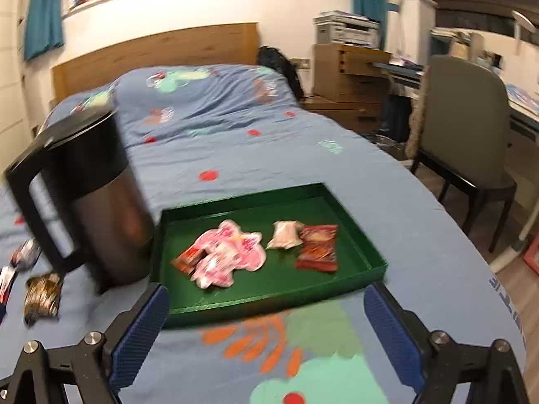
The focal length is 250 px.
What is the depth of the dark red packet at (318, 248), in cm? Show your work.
Real span ≈ 4.9 cm
Endpoints: (301, 248), (334, 248)
Span in pixels = 334 - 301 = 33 px
Depth = focal length * real span / span in pixels = 250 * 4.9 / 33 = 37.1 cm
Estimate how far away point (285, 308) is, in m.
0.281
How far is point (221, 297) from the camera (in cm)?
30.6
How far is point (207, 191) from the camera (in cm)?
50.3
